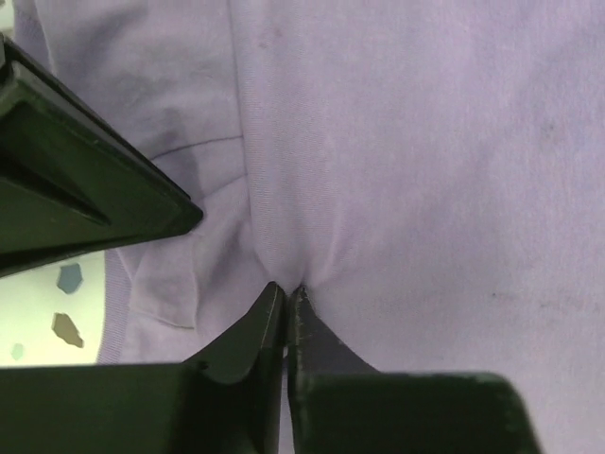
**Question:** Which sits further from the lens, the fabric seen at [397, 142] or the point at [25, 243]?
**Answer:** The fabric seen at [397, 142]

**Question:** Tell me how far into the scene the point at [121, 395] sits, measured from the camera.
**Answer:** 3.2 cm

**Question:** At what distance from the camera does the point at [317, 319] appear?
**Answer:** 10.4 cm

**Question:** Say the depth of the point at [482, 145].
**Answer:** 14.2 cm

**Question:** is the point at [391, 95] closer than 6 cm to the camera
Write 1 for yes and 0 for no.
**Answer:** 0

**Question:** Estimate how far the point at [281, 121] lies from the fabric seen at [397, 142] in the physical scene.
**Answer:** 4.7 cm

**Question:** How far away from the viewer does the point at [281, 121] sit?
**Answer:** 14.7 cm

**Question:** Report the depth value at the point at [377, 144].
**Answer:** 14.7 cm

